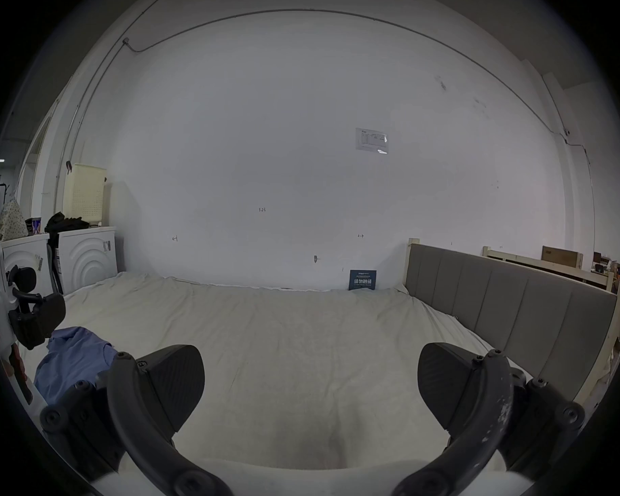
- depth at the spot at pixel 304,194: 113.5 centimetres
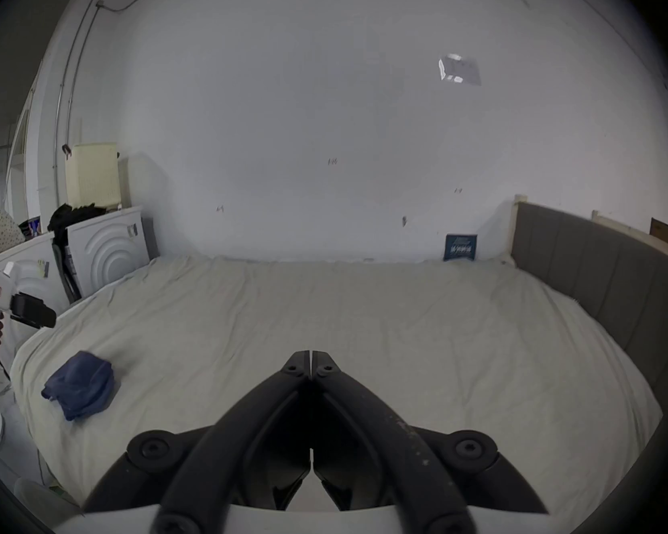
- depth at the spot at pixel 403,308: 64.7 centimetres
